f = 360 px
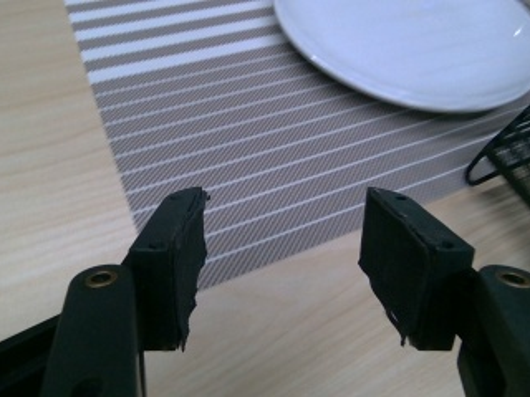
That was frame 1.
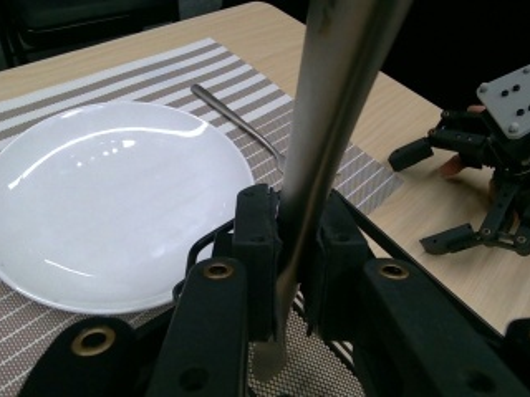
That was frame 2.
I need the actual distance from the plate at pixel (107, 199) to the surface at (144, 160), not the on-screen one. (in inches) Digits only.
2

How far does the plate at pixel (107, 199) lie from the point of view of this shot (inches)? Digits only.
11

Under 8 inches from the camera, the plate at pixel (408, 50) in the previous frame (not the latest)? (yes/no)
No.

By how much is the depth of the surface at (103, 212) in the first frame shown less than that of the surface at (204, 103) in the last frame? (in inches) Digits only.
8

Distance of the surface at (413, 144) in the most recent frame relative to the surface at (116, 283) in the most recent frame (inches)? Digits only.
11

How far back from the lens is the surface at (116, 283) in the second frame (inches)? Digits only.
9

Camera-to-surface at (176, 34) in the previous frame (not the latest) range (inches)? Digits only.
10

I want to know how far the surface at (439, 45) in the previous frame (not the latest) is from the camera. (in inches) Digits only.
11

